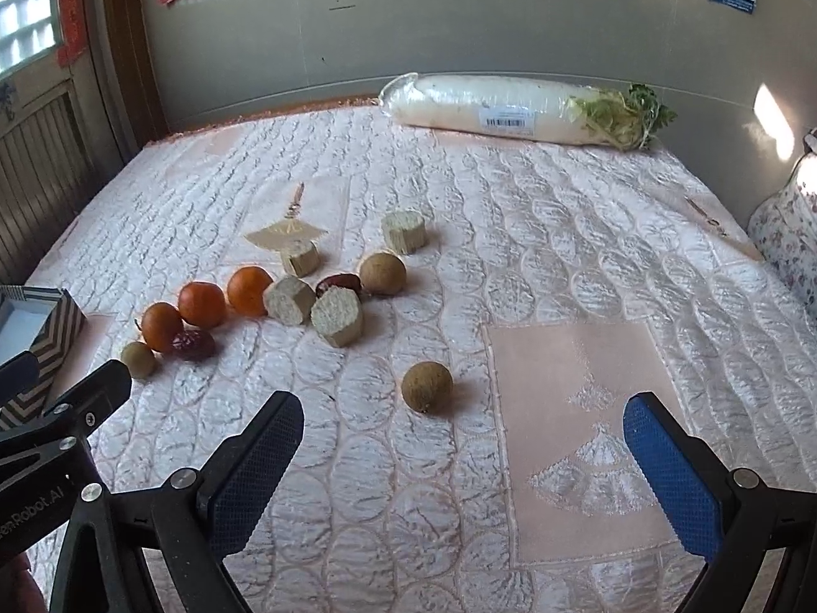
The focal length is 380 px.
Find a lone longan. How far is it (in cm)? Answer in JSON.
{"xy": [428, 385], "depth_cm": 17.3}
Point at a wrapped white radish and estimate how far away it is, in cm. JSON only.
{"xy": [504, 110], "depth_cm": 37.9}
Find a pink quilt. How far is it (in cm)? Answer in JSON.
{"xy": [579, 406], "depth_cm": 18.2}
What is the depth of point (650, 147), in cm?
39.7
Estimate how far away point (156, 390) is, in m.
0.180
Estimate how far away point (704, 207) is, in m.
0.318
